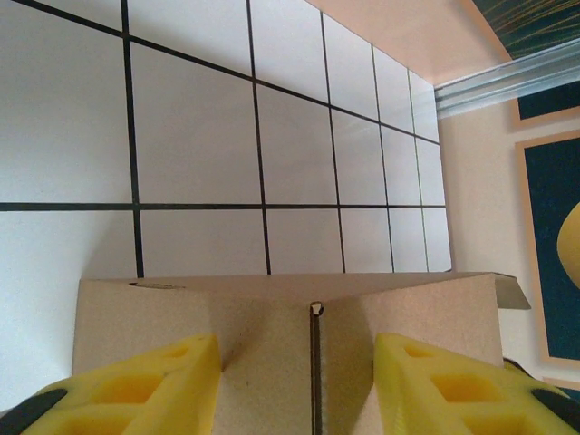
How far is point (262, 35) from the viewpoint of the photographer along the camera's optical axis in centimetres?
29.2

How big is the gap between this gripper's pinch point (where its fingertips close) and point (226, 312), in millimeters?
20

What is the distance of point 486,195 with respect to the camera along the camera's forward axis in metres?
0.565

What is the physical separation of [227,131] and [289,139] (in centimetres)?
6.7

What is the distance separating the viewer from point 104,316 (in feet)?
0.496

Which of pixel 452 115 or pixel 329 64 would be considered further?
pixel 452 115

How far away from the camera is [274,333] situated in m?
0.083

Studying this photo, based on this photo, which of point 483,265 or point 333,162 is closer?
point 333,162

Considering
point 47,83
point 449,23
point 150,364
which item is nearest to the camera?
point 150,364

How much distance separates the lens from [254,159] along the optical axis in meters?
0.274

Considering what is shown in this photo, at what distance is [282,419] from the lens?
8.0 cm

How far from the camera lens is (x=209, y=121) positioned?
0.809 ft

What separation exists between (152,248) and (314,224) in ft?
0.498

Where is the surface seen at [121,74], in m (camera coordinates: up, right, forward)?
(0.083, -0.095, 0.204)

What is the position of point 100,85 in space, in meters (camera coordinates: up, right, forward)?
(0.073, -0.103, 0.195)

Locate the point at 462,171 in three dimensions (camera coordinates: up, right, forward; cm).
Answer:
(7.9, 28.7, 58.8)

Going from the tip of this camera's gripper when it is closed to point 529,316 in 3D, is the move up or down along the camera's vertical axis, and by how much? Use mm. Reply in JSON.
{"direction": "down", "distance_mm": 111}

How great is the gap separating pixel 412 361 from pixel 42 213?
176mm

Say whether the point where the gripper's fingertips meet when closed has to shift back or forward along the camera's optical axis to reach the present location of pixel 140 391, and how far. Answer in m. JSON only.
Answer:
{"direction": "back", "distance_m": 0.021}

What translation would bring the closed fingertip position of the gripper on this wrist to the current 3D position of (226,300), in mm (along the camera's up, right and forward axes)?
(13, -18, 2)

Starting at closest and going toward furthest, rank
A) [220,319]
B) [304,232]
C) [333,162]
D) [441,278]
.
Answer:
[220,319]
[441,278]
[304,232]
[333,162]

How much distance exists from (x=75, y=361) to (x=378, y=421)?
0.150 metres

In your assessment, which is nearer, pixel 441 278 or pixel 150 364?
pixel 150 364

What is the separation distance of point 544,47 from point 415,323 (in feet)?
1.766

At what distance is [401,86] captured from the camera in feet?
1.587

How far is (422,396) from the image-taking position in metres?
0.062

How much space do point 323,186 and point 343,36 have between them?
0.578 feet
